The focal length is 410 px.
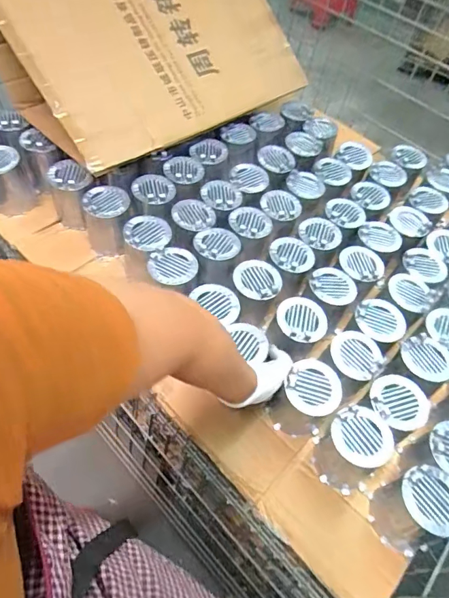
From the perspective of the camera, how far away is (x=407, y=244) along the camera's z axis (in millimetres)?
890

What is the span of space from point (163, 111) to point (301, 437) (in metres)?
0.893

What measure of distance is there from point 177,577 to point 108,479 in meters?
0.733

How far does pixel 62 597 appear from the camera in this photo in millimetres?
272

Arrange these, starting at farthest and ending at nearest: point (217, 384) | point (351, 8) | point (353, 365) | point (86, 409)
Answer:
point (351, 8), point (353, 365), point (217, 384), point (86, 409)

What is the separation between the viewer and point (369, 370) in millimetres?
658

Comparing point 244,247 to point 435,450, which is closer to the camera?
point 435,450

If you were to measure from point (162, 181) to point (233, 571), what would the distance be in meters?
0.808

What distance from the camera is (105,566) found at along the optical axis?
0.384 meters

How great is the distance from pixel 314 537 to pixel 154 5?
1.044 m

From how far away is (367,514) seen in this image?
63.0 cm

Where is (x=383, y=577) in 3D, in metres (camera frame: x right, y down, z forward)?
(0.225, 0.395, 0.587)

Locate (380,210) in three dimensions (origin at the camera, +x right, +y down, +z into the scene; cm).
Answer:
(33.7, -19.0, 89.4)

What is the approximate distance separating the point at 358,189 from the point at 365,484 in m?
0.588

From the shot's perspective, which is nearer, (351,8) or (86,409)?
(86,409)

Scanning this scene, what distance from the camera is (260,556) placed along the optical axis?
689mm

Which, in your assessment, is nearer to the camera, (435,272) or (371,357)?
(371,357)

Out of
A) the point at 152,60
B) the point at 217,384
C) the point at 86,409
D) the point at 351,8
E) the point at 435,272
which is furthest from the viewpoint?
the point at 351,8

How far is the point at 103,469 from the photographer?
1127 mm

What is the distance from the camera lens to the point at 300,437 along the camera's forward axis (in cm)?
69.5

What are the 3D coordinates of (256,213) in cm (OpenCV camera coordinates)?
(6.3, -17.1, 82.9)

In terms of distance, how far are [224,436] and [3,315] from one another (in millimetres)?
568

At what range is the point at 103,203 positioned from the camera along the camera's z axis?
78.1 centimetres
